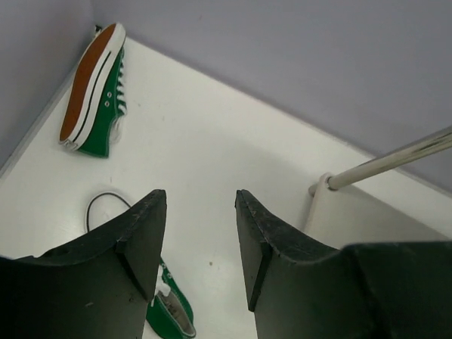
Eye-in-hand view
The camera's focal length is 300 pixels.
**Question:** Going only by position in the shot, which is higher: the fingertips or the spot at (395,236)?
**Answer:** the fingertips

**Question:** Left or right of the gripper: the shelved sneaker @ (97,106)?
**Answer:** left

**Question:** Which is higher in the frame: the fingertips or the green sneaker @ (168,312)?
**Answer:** the fingertips

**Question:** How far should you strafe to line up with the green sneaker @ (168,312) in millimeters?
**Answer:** 57 to the left

